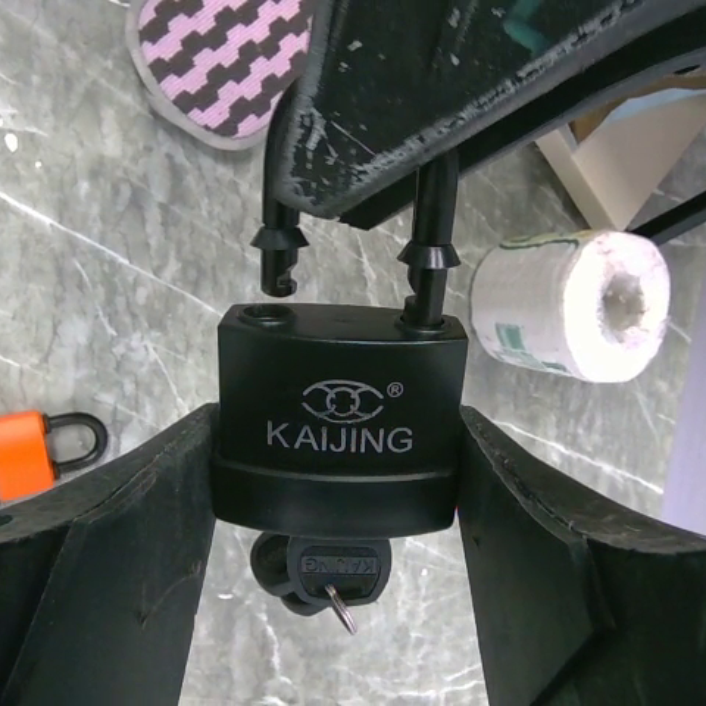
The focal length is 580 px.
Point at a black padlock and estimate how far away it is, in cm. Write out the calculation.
Position in the image: (341, 427)
Edges: (221, 416), (462, 428)
Apparent span = sqrt((462 - 221)**2 + (428 - 416)**2) = 241 px
True span ~ 5.2 cm
Distance = focal length * true span / apparent span = 580 * 5.2 / 241 = 12.5 cm
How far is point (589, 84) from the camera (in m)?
0.117
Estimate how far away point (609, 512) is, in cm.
8.1
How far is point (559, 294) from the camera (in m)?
0.350
